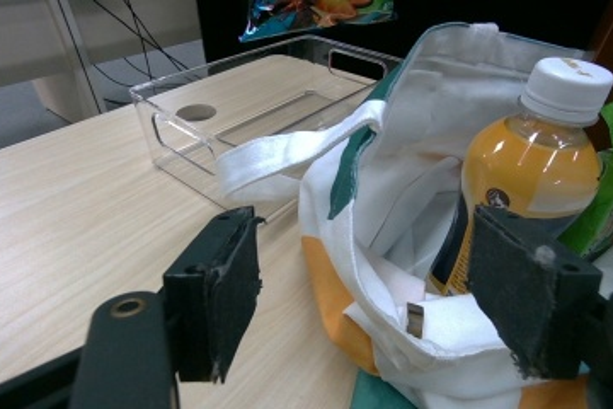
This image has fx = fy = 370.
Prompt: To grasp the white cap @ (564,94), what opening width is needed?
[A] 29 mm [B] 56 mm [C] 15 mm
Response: [A]

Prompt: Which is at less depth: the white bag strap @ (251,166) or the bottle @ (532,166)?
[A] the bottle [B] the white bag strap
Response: [A]

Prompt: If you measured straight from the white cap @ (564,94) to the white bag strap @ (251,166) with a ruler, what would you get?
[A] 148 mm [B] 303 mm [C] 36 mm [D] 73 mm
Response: [A]

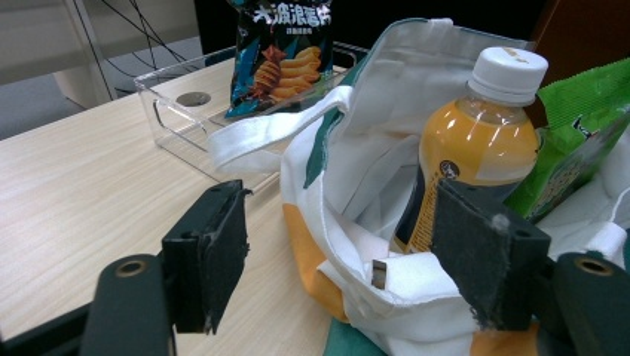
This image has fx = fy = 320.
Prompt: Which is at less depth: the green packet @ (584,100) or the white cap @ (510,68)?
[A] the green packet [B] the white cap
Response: [B]

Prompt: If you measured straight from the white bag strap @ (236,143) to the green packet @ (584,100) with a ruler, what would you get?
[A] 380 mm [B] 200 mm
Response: [B]

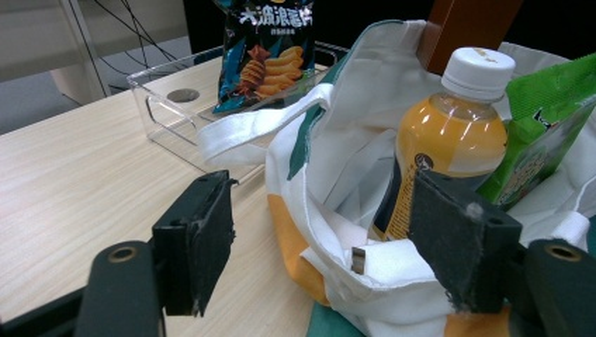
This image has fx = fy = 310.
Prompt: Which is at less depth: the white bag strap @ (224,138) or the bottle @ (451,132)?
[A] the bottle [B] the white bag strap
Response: [A]

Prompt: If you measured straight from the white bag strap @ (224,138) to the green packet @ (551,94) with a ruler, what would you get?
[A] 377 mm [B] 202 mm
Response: [B]

